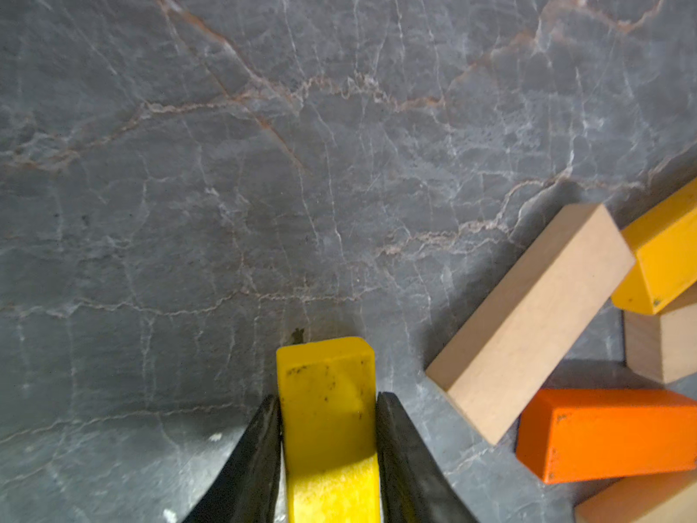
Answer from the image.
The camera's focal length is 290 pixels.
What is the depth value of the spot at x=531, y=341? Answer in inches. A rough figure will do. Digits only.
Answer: 4
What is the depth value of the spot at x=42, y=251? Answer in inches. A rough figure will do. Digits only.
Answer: 3
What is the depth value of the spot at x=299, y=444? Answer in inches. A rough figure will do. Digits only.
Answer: 3
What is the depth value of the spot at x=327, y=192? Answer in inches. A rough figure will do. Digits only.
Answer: 4
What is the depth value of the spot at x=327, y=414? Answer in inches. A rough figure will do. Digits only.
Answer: 3
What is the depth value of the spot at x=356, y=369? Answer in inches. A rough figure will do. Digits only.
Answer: 3
